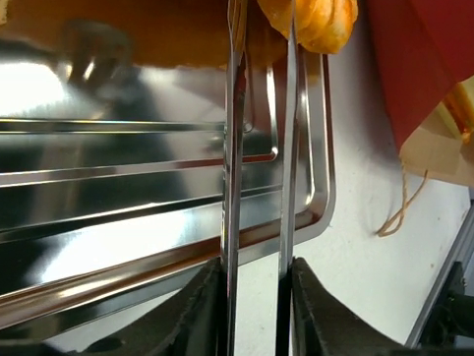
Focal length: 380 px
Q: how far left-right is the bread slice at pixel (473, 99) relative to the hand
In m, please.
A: right by 0.225 meters
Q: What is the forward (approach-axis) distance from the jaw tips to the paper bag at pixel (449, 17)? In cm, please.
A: 20.0 centimeters
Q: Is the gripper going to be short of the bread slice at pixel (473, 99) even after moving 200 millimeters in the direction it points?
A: yes
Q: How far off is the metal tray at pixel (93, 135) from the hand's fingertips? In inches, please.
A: 4.0 inches
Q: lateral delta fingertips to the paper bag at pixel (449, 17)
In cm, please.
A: right by 13.0 centimeters
